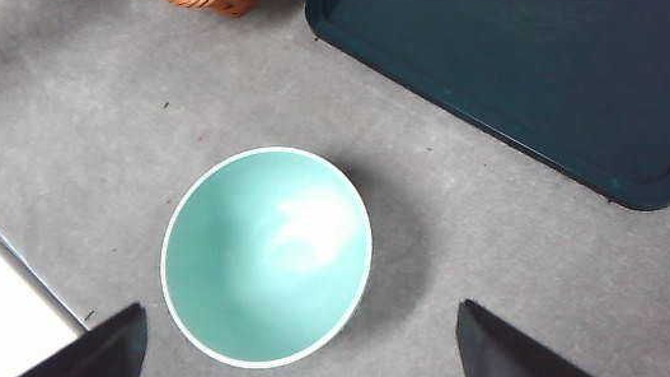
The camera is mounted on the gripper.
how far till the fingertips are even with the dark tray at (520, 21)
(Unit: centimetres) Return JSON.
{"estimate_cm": 27.7}
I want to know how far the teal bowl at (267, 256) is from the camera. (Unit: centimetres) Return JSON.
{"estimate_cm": 36.2}
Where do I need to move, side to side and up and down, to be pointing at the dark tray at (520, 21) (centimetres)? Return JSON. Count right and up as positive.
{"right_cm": 14.0, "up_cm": 3.5}
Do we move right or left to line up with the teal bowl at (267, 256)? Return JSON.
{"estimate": "left"}
